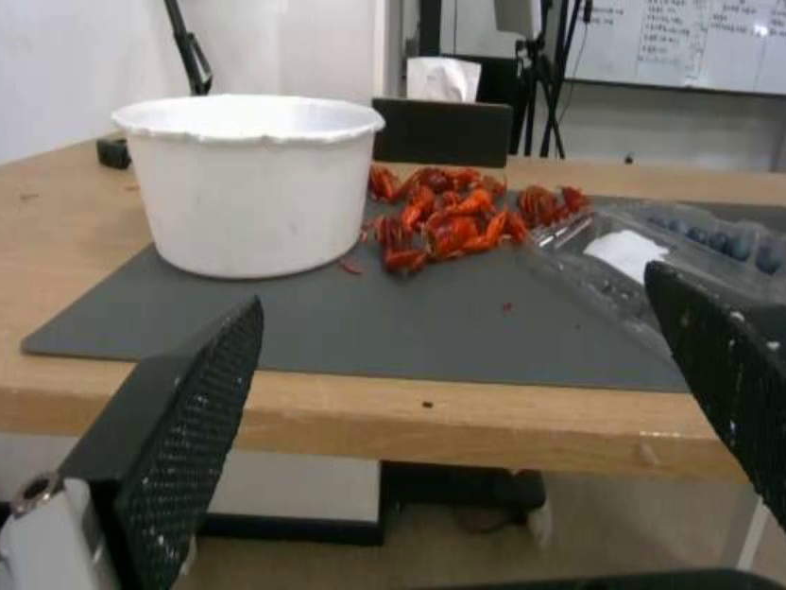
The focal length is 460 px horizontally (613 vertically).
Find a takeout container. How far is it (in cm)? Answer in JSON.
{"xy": [253, 180], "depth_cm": 33.6}
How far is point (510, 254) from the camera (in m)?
0.44
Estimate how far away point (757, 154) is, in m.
2.88
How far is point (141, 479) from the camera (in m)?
0.07
